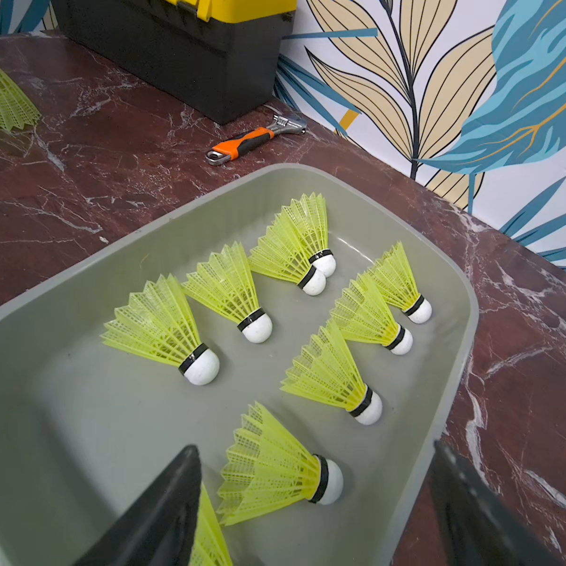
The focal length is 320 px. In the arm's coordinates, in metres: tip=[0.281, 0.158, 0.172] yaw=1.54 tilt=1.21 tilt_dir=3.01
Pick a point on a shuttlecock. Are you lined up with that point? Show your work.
Shuttlecock: pixel (273, 474)
Where the gripper would land if lowered vertically: (254, 529)
Gap right in the image ≈ 0.003 m
Gap up in the image ≈ 0.020 m
Image right, in the arm's axes = (cos(yaw), sin(yaw)) = (cos(1.54), sin(1.54)) = (0.031, 1.000)
Image up, in the arm's axes = (-sin(yaw), cos(yaw)) = (-1.000, 0.031)
Move = gap right × image right + gap up × image up = 0.003 × (0.031, 1.000) + 0.020 × (-1.000, 0.031) = (-0.020, 0.004) m
Target = tip + move = (0.281, 0.158) + (-0.020, 0.004) = (0.261, 0.162) m
Distance to move = √((-0.020)² + 0.004²) = 0.02040 m
Lined up (within 0.02 m)? 0.02040 ≥ 0.02, so no
